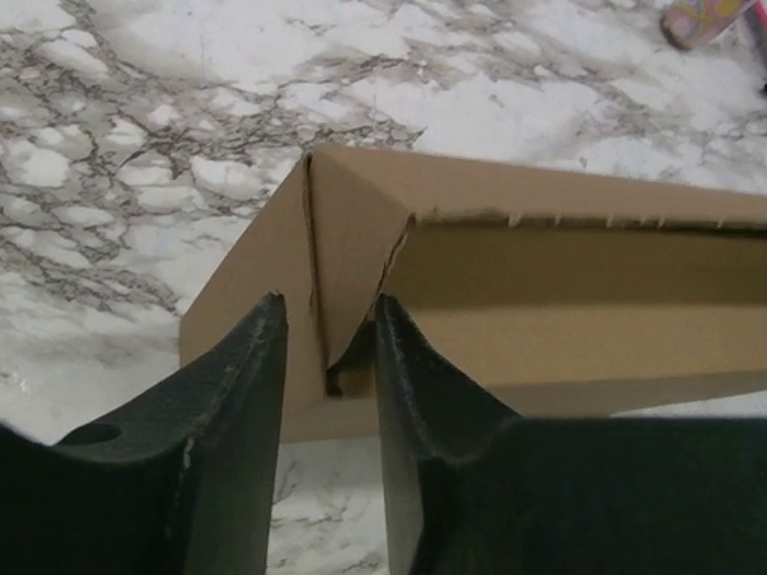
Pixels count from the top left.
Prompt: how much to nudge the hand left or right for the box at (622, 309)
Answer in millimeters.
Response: right 88 mm

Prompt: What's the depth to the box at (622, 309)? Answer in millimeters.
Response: approx. 203 mm

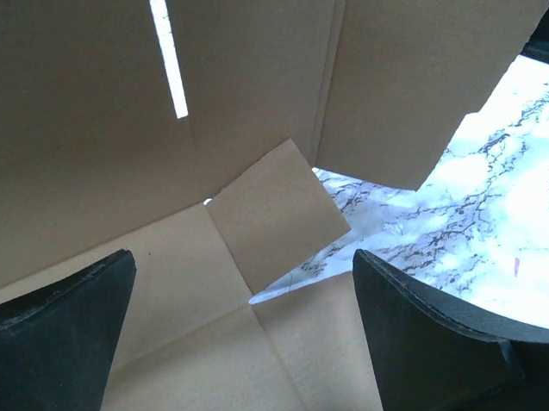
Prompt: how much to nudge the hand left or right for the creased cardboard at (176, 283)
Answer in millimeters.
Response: left 34 mm

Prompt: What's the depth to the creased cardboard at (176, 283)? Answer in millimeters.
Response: approx. 182 mm

